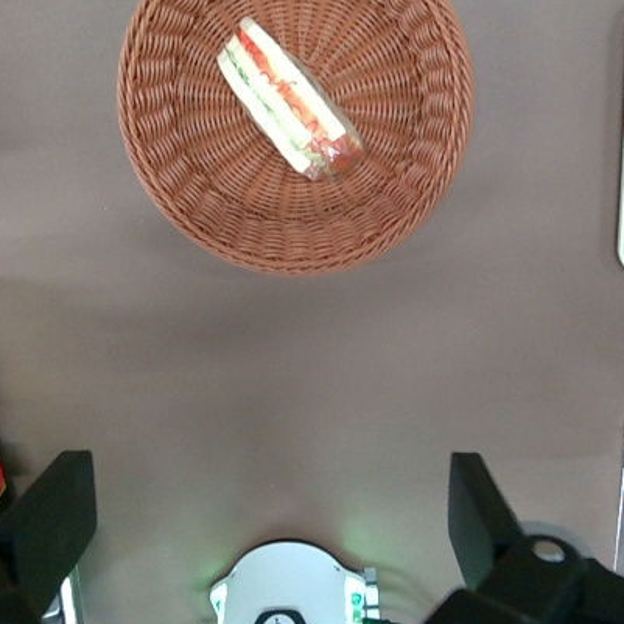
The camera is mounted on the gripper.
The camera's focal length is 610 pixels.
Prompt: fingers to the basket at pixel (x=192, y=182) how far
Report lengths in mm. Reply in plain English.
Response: 421mm from the fingertips.

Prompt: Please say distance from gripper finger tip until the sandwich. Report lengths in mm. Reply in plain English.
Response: It measures 341mm.

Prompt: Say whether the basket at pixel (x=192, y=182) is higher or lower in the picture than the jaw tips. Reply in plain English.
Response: In the picture, the basket at pixel (x=192, y=182) appears higher than the jaw tips.

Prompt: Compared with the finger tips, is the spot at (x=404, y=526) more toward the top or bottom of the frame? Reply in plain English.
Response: The spot at (x=404, y=526) is nearer the bottom of the frame than the finger tips.

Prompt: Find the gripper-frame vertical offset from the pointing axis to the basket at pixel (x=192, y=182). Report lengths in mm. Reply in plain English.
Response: You'd move 64mm up.

